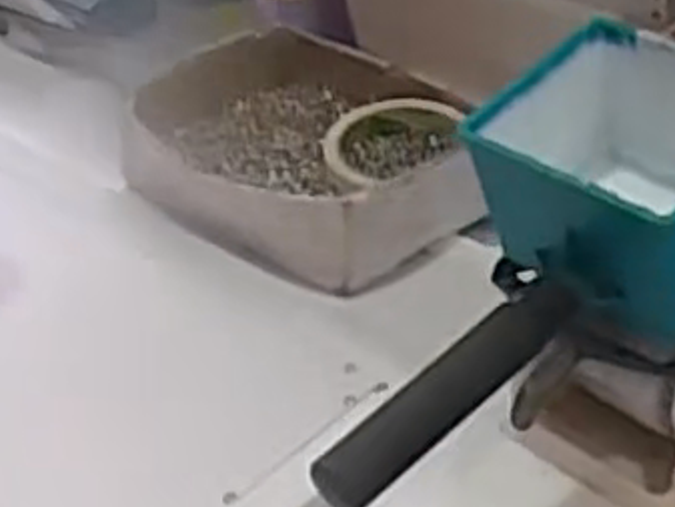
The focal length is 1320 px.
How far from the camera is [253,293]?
0.740m

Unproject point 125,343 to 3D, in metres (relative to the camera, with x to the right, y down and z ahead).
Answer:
(-0.114, 0.048, 0.712)

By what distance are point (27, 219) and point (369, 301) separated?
0.242 meters

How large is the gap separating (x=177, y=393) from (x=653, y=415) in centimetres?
24.1

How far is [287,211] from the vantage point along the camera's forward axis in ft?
2.400

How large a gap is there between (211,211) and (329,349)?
132mm

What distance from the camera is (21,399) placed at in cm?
68.1

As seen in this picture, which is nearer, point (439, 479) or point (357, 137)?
point (439, 479)

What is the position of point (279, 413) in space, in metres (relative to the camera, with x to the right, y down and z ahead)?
(-0.029, 0.079, 0.652)

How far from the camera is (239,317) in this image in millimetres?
723

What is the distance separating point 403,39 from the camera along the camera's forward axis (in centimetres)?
86.6

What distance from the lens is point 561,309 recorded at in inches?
20.88

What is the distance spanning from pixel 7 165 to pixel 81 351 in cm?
23.6

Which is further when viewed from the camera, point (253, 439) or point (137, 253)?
point (137, 253)

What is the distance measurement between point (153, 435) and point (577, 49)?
276 millimetres

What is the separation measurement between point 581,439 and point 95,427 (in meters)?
0.238

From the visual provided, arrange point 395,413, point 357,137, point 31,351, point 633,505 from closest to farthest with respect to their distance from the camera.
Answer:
point 395,413, point 633,505, point 31,351, point 357,137

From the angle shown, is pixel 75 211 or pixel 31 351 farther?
pixel 75 211

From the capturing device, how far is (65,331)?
0.728m

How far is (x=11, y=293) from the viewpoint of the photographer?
30.17 inches

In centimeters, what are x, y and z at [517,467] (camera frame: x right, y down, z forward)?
(8.3, 9.9, 61.0)

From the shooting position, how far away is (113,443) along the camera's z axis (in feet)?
2.121

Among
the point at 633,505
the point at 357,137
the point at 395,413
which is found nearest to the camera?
the point at 395,413
